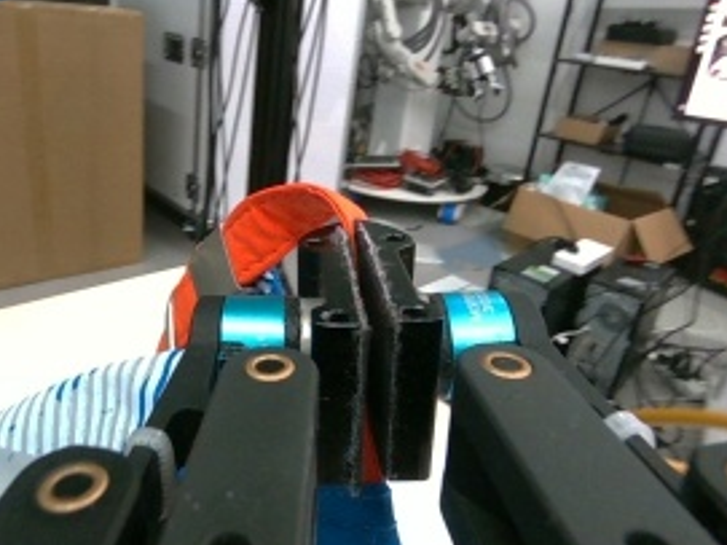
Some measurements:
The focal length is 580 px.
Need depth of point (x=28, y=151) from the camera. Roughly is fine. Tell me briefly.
The distance between the lens and point (x=28, y=151) is 6 ft.
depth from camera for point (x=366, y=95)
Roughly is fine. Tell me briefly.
The camera is separated from point (x=366, y=95) by 10 ft.
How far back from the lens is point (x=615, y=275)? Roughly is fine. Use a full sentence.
From where the picture was taken, point (x=615, y=275) is about 6 ft away.
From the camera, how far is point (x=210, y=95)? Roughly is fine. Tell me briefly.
The scene depth at point (x=210, y=95) is 4 ft.
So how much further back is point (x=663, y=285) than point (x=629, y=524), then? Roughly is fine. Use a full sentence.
Compared with point (x=629, y=524), point (x=663, y=285) is farther from the lens by 5 ft.
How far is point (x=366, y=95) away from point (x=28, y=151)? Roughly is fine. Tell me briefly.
Straight-line distance, point (x=366, y=95) to point (x=28, y=151): 6 ft.
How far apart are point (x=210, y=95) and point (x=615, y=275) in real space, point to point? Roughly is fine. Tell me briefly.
Going straight from point (x=210, y=95) to point (x=615, y=275) covers 4 ft.
